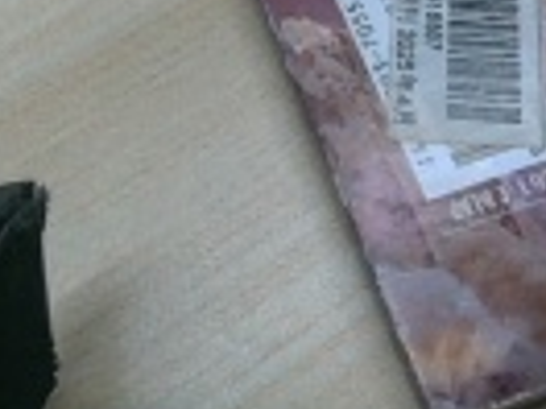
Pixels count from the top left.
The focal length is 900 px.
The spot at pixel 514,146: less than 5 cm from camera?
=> no
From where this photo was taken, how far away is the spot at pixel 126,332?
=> About 11.0 cm.
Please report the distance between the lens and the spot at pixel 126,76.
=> About 12.4 cm from the camera.
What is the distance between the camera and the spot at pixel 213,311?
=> Around 11.1 cm.
